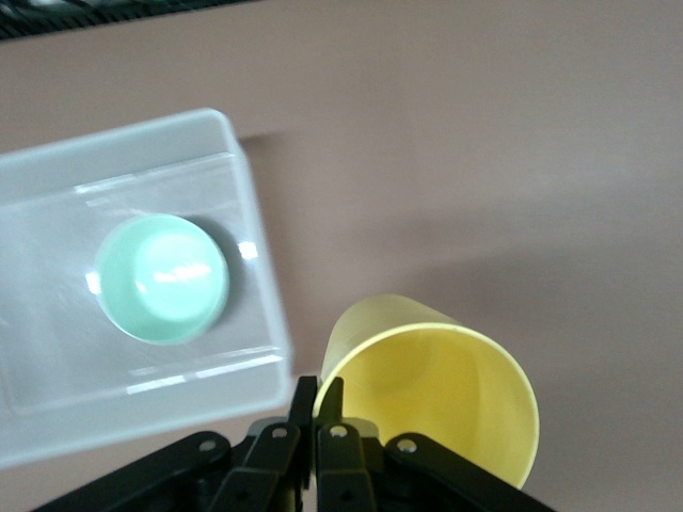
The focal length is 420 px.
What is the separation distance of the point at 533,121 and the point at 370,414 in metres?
0.348

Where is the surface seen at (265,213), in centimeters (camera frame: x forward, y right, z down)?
(42.2, -8.1, -4.8)

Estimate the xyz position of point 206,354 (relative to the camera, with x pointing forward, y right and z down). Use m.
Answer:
(0.431, -0.145, 0.098)

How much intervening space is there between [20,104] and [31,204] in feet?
0.333

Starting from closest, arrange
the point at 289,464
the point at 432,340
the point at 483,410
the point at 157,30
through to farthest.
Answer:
1. the point at 289,464
2. the point at 483,410
3. the point at 432,340
4. the point at 157,30

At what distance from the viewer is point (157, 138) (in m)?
0.351

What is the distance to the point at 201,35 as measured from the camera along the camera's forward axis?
41.6cm

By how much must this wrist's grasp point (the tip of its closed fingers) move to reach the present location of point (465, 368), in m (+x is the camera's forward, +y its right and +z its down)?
(0.042, 0.071, -0.008)

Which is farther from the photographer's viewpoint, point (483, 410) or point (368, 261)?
point (368, 261)

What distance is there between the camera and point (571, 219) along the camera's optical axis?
42.3 centimetres

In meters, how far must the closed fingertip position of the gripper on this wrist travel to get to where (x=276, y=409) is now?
0.281

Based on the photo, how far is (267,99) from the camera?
41.8 cm

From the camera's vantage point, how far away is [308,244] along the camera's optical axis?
1.389ft

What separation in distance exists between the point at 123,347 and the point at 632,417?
1.772 feet

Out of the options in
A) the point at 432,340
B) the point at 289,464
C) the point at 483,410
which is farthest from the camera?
the point at 432,340

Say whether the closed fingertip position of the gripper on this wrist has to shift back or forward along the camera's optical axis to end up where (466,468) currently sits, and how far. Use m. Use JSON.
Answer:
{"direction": "back", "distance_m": 0.064}

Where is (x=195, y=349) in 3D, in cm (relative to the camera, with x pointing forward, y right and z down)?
(43.1, -15.6, 9.3)

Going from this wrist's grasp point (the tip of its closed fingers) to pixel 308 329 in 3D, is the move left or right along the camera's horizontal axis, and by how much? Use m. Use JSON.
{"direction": "left", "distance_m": 0.027}

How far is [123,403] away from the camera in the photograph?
42.3 cm

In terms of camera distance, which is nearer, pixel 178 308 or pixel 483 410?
pixel 483 410

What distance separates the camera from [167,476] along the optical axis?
97 mm

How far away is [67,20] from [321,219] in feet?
1.110

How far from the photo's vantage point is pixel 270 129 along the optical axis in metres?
0.419

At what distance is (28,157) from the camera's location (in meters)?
0.327

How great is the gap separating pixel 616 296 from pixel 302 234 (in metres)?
0.331

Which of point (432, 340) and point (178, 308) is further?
point (178, 308)

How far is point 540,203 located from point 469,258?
93mm
